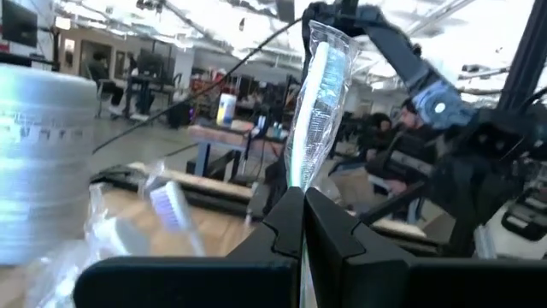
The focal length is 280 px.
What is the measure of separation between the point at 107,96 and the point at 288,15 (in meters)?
3.170

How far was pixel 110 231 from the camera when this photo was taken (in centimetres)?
20.8

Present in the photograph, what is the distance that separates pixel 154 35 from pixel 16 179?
4.915 meters

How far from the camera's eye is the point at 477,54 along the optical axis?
3.294 m

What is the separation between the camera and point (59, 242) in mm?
322

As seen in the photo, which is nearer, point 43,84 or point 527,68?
point 43,84

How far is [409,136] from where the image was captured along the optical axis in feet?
1.102

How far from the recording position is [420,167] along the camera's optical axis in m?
0.336

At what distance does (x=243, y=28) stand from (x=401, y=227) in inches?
176.51

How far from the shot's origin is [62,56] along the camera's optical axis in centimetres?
428.6

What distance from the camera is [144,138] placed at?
4.091 metres

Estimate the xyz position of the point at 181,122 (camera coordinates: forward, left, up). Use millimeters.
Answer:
(4729, 1605, 574)

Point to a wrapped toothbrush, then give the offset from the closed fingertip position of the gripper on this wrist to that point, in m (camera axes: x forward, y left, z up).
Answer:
(318,102), offset (0.032, -0.012, 0.047)

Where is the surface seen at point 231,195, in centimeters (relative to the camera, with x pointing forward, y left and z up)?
(60.4, 9.6, -8.5)

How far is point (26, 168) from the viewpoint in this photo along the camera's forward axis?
281mm

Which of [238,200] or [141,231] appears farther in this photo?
[238,200]

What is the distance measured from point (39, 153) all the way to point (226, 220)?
1.015 feet

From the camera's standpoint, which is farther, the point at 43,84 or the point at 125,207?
the point at 125,207
